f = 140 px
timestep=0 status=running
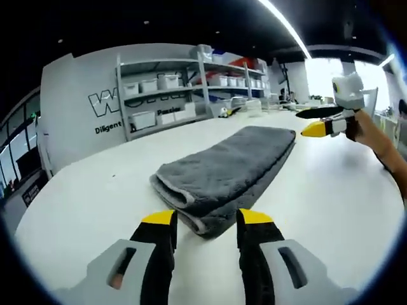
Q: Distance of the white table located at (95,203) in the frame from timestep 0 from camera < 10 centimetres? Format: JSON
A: {"value": false}
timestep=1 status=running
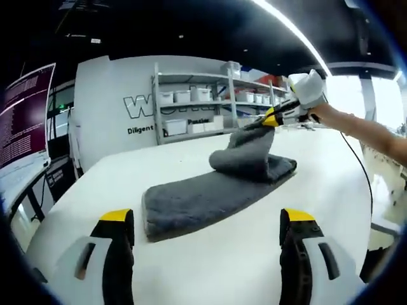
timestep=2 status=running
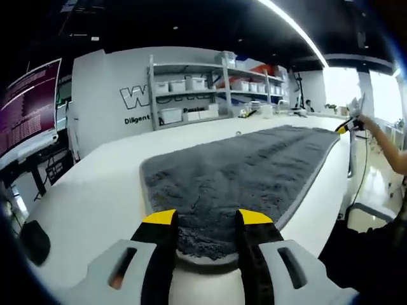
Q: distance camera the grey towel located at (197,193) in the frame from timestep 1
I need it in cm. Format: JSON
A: {"value_cm": 26.2}
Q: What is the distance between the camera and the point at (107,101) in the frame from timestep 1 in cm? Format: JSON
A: {"value_cm": 193.9}
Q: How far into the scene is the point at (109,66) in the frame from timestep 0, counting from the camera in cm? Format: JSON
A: {"value_cm": 165.8}
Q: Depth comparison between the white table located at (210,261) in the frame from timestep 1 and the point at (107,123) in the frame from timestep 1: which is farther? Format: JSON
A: {"value": "point at (107,123) in the frame from timestep 1"}
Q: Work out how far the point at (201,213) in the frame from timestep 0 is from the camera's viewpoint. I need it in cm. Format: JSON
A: {"value_cm": 13.0}
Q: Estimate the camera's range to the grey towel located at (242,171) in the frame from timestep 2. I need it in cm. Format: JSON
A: {"value_cm": 21.5}
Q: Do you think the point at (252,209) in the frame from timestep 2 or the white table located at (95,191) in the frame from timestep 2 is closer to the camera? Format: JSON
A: {"value": "point at (252,209) in the frame from timestep 2"}
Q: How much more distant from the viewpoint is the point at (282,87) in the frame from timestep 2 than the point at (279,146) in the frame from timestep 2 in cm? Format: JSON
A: {"value_cm": 382.1}
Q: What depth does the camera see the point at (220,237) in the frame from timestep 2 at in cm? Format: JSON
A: {"value_cm": 10.0}
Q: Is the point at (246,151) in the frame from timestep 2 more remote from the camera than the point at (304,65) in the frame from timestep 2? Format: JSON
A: {"value": false}
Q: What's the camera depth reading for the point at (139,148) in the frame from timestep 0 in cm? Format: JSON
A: {"value_cm": 53.2}
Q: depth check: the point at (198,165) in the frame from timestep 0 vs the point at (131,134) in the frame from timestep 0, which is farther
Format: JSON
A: {"value": "point at (131,134) in the frame from timestep 0"}
